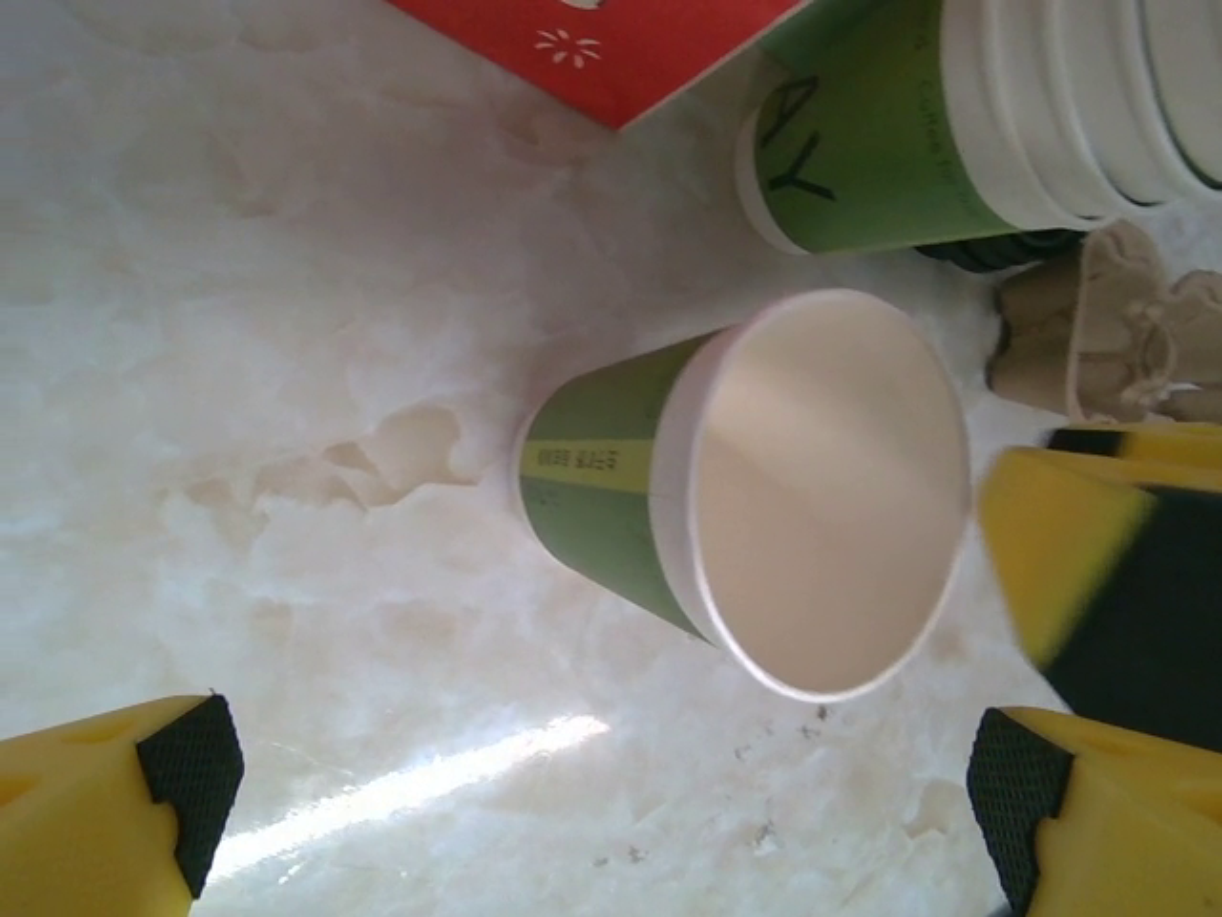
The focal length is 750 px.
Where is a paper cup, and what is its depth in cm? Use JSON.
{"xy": [783, 511], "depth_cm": 21.4}
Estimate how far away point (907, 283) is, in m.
0.34
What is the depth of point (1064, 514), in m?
0.12
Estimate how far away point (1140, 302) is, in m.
0.38
